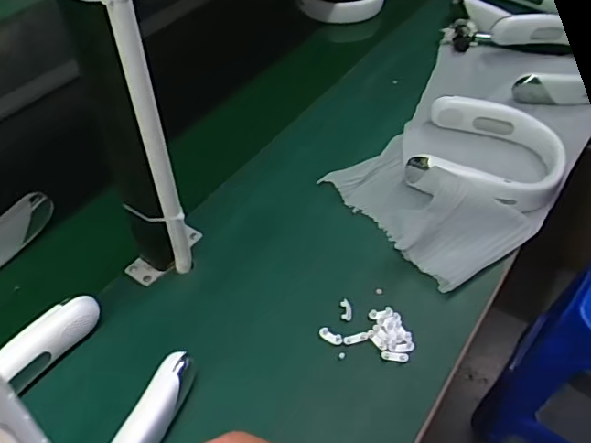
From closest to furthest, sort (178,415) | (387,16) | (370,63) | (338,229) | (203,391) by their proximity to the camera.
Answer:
(178,415), (203,391), (338,229), (370,63), (387,16)

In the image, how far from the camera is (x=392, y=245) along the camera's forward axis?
2.292 feet

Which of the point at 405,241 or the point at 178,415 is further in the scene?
the point at 405,241

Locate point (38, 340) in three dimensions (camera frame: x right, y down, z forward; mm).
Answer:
(-267, 124, 562)

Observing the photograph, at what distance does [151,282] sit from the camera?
26.92 inches

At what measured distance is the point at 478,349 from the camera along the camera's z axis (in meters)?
2.061

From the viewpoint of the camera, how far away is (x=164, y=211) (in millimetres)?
612

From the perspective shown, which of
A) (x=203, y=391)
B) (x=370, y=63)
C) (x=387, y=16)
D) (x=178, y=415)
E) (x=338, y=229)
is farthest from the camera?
(x=387, y=16)

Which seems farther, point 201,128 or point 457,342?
point 201,128

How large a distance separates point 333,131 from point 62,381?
502mm

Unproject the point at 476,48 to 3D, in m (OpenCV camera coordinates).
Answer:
(0.314, -0.301, 0.940)

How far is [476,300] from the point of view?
0.638m

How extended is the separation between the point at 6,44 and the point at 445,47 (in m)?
1.894

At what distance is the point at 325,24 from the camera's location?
3.558ft

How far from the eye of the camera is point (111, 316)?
0.642 meters

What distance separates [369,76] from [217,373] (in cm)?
54.5

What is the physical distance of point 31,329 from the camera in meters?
0.564

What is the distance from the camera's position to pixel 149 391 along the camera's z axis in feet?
1.724

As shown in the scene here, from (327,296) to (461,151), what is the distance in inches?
12.87

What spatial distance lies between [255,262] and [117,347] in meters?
0.198

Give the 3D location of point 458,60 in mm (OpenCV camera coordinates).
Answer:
(287, -283, 952)

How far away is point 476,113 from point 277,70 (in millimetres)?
460

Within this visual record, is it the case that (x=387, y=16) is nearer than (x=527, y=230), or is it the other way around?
(x=527, y=230)
